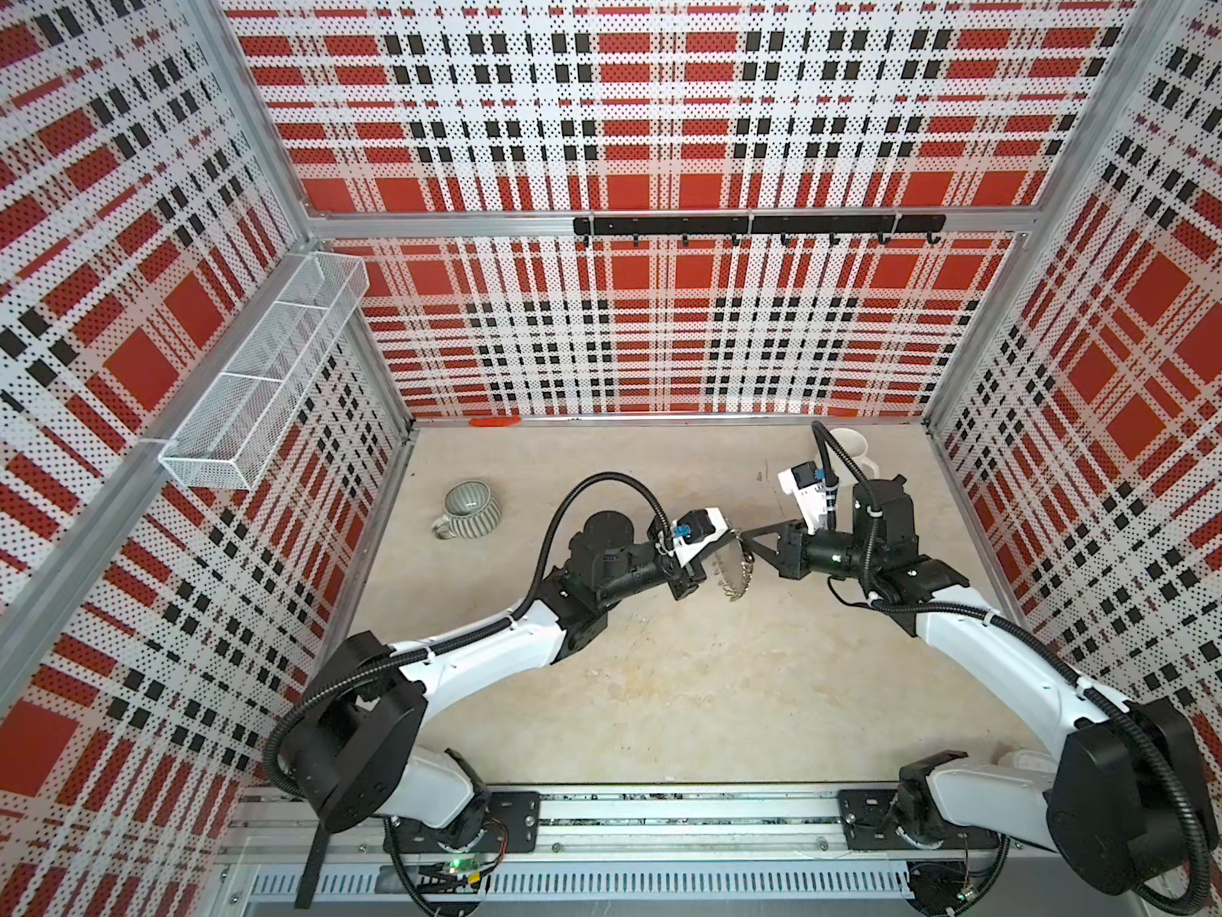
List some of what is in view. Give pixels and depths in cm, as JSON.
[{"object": "grey striped ceramic mug", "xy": [470, 507], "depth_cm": 109.0}]
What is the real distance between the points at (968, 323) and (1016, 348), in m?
0.115
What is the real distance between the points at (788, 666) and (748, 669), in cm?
6.6
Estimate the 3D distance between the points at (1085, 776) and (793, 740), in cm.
46.4
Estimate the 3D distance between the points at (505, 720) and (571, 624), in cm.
34.1
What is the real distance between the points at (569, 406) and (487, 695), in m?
0.661
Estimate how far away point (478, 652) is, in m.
0.517
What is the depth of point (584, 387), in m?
1.257
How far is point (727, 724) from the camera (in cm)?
83.8
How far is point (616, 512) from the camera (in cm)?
63.7
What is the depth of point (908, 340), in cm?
113.4
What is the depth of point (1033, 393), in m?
0.965
